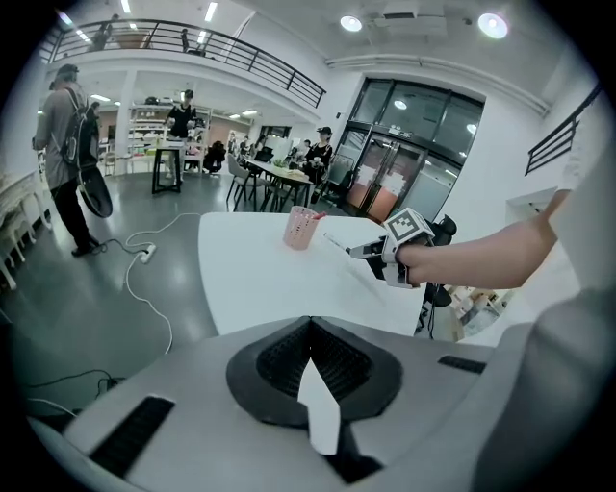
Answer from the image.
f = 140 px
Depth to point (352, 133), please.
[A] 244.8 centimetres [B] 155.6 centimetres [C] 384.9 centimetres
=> [C]
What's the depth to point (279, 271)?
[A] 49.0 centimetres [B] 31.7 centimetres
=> [B]
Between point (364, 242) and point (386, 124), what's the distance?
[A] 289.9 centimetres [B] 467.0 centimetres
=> [B]
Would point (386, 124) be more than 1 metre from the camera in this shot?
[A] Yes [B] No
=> [A]
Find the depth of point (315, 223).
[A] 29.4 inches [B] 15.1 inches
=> [B]
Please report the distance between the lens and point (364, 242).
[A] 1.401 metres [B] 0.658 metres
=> [B]
